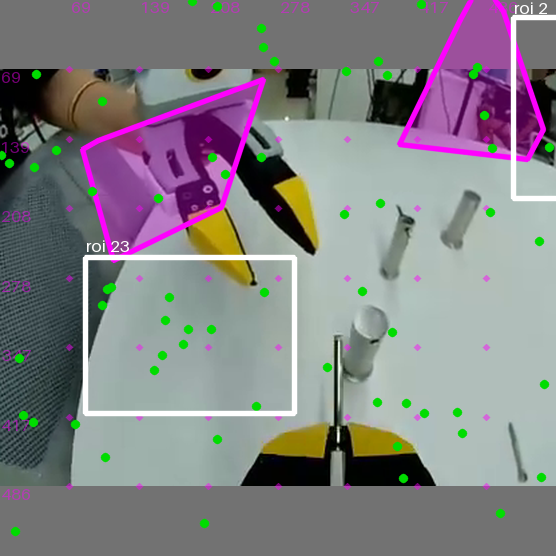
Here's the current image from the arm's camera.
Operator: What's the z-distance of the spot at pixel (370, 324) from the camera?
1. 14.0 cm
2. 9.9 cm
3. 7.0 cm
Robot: 1. 14.0 cm
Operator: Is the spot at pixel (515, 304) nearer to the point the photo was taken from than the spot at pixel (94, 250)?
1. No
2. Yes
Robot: 2. Yes
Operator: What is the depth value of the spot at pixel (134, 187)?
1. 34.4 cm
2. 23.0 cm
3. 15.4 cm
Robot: 1. 34.4 cm
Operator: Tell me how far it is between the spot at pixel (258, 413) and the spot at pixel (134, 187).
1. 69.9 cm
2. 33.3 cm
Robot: 2. 33.3 cm
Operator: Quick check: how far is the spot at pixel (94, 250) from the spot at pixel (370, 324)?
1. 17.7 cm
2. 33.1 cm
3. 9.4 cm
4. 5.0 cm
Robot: 2. 33.1 cm
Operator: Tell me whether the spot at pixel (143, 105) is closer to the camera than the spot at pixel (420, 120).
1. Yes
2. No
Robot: 1. Yes
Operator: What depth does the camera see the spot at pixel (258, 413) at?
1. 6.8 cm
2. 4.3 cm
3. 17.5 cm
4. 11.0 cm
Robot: 3. 17.5 cm
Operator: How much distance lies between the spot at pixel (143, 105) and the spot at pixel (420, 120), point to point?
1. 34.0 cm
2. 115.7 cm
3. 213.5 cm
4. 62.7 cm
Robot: 3. 213.5 cm
